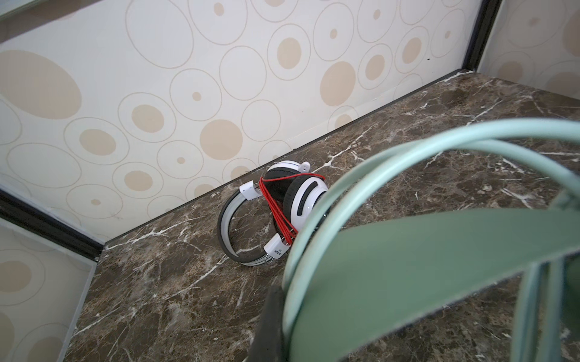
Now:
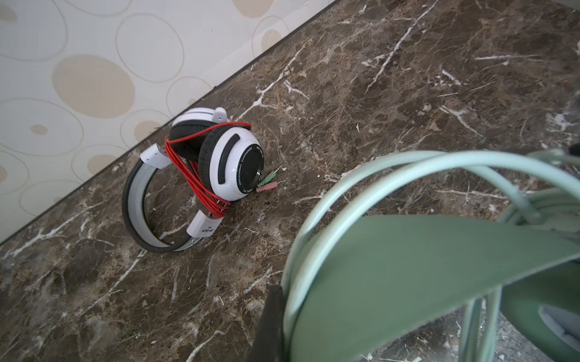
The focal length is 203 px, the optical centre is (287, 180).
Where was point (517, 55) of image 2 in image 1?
out of view
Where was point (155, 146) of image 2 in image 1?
[251, 182]
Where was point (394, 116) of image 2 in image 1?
[453, 191]
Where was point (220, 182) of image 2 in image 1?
[298, 214]
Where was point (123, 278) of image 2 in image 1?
[202, 278]
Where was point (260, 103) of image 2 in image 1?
[330, 165]
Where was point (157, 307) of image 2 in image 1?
[223, 309]
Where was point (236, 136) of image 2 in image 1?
[315, 183]
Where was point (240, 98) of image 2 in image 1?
[314, 159]
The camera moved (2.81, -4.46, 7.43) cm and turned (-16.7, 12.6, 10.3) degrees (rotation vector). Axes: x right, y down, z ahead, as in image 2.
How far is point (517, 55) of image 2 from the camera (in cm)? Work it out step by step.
Match in image 1: out of view, so can't triangulate
Depth by eye ≈ 32.4 cm
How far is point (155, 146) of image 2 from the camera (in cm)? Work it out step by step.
Match in image 1: (251, 182)
Lens distortion: small
Corrected for the turn = (251, 182) rotated by (16.7, -12.6, -10.3) degrees = (195, 131)
Shift in x = 195 − 155 = 40 px
Pixels from centre = 195 − 287 = -92 px
Depth = (focal length × move right − pixels from centre × move ahead) ÷ shift = (203 × 2.81 − (-92) × 7.43) ÷ 40 = (570.43 − (-683.56)) ÷ 40 = 1253.99 ÷ 40 = 31.3 cm
